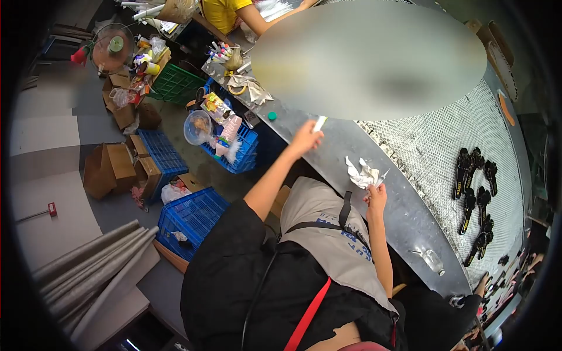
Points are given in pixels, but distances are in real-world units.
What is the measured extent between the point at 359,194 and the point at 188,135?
87.4 centimetres

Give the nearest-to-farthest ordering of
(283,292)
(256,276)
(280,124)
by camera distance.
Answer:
(283,292)
(256,276)
(280,124)

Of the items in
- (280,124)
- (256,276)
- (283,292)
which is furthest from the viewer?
(280,124)

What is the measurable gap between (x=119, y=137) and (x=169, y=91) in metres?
0.86

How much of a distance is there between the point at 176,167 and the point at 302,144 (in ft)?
5.25

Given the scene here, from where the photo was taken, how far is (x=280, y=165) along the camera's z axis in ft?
1.62

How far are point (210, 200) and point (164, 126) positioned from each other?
48.49 inches

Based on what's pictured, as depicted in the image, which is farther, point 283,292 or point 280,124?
point 280,124

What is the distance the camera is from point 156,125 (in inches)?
70.76

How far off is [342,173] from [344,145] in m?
0.11

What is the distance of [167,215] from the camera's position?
103.3cm

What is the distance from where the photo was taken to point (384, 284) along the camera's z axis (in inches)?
13.67

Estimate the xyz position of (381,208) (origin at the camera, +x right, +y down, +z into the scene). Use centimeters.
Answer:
(31.8, 13.4, 51.7)

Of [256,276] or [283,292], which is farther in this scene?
[256,276]

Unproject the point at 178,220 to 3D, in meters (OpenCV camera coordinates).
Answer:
(-0.738, 0.363, 1.053)

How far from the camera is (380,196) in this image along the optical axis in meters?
0.53

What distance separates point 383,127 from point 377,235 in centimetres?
41.8

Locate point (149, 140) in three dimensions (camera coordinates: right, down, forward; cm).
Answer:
(-141.6, -28.7, 148.5)

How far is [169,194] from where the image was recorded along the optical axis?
1.40 m

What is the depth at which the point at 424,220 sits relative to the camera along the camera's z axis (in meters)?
0.60

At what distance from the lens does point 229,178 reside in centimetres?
168.2

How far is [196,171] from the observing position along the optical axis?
1805mm
